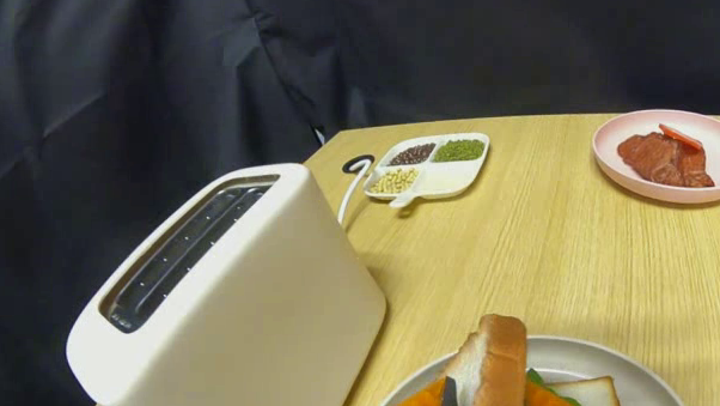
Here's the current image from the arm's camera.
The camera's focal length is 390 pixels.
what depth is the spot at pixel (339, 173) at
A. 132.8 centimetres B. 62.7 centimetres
B.

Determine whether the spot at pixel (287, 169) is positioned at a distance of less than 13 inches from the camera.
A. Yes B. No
A.

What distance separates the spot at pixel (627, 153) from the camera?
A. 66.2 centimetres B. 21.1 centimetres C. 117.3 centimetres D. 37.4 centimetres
D.

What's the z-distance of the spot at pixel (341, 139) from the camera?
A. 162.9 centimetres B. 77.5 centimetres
B.

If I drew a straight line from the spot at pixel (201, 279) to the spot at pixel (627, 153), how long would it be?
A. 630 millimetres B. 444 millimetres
B.

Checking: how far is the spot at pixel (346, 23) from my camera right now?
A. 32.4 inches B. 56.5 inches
A.

